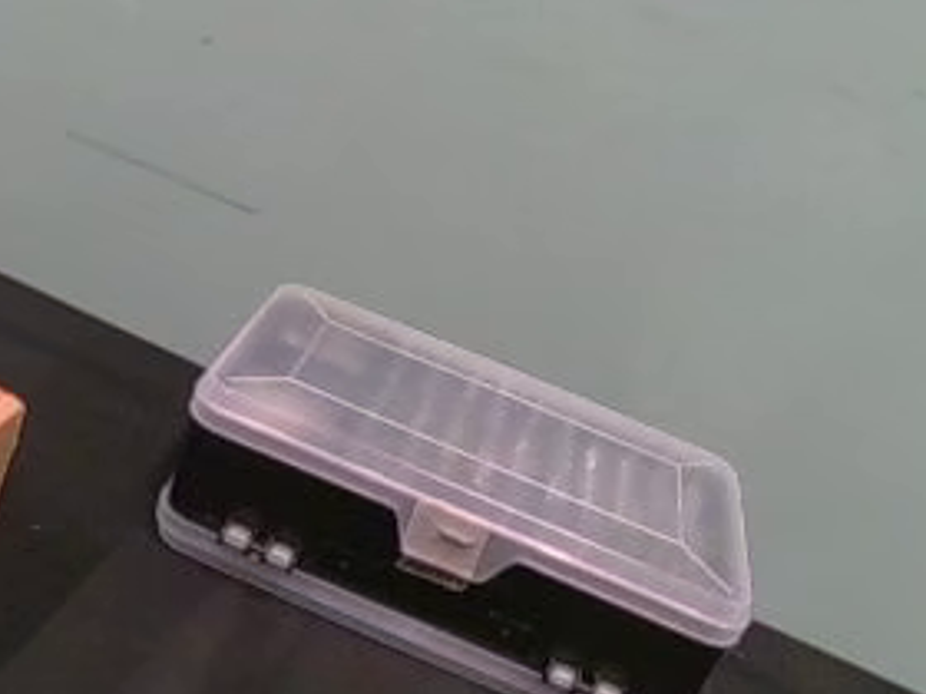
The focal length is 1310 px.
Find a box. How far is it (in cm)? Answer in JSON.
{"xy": [405, 487], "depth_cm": 33.1}
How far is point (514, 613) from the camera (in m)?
0.338
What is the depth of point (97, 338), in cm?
44.8
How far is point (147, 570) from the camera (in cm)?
34.7
